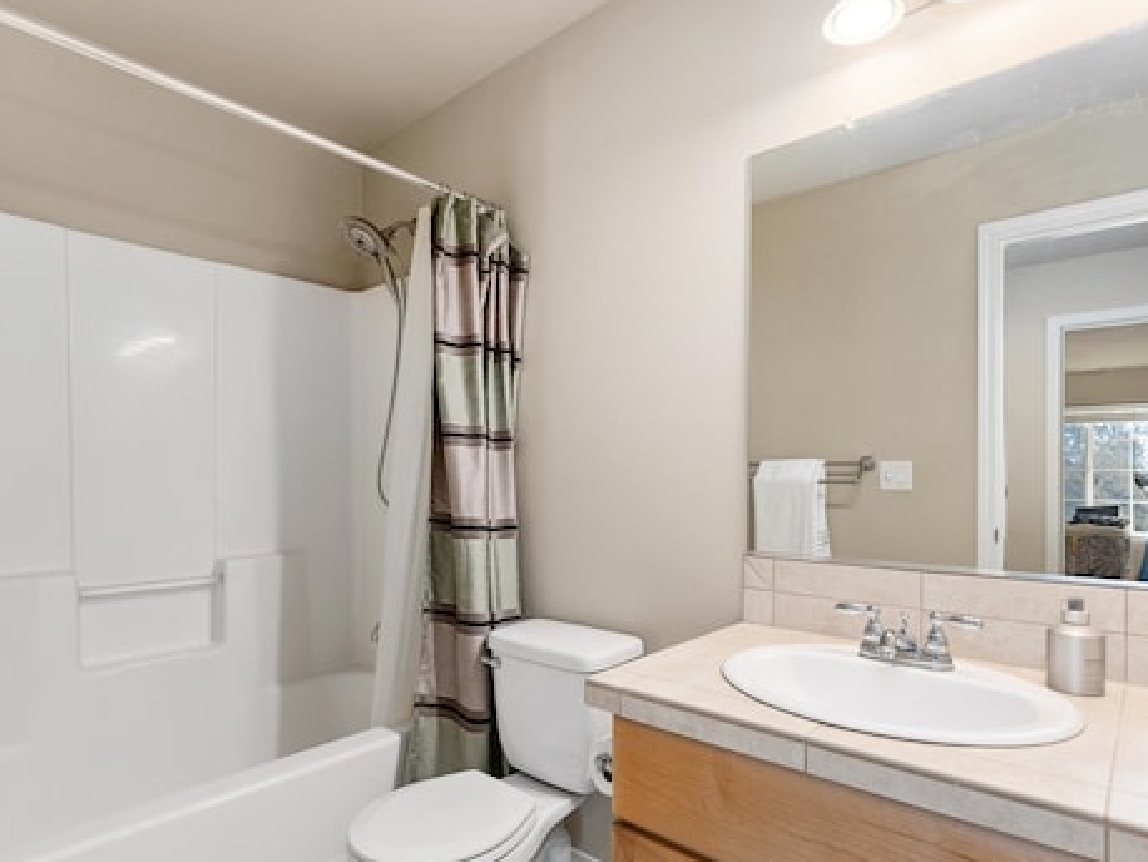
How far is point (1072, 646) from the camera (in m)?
1.053
